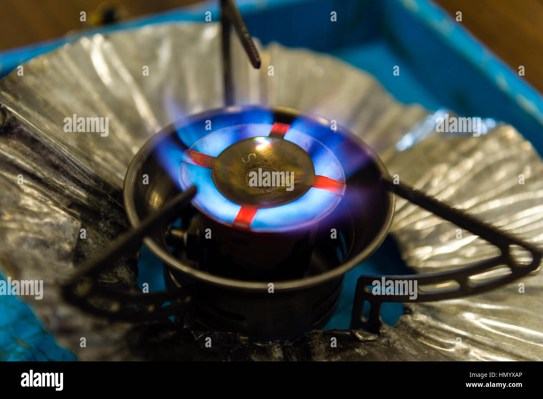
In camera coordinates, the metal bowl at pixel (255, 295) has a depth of 18.8 centimeters.
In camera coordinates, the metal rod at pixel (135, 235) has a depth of 16.7 centimeters.
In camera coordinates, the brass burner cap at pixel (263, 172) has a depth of 19.1 centimeters.
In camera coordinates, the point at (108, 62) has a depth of 24.3 centimeters.
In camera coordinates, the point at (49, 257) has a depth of 18.0 centimeters.
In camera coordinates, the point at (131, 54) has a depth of 24.9 centimeters.
